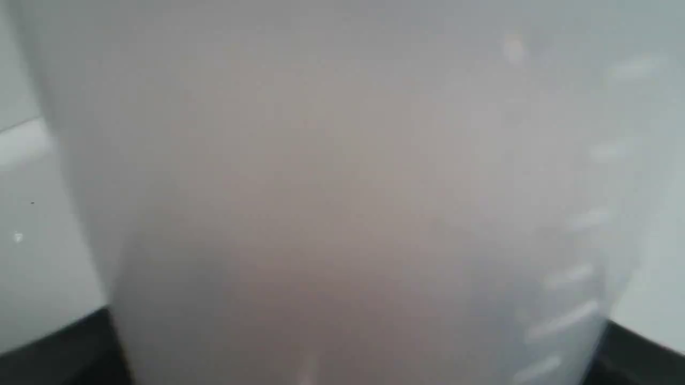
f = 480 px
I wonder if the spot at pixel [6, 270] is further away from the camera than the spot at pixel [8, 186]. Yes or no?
No

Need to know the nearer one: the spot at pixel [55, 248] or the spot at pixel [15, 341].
It's the spot at pixel [15, 341].

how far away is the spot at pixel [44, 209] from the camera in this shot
Depth: 22.0 centimeters.

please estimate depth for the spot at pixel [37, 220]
I'd estimate 21.4 centimeters.

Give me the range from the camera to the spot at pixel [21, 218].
Maybe 21.4 centimeters.

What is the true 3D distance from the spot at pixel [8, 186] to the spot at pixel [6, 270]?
5.9 centimeters

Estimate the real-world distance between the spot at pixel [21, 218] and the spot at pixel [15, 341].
They're about 7.2 centimeters apart.

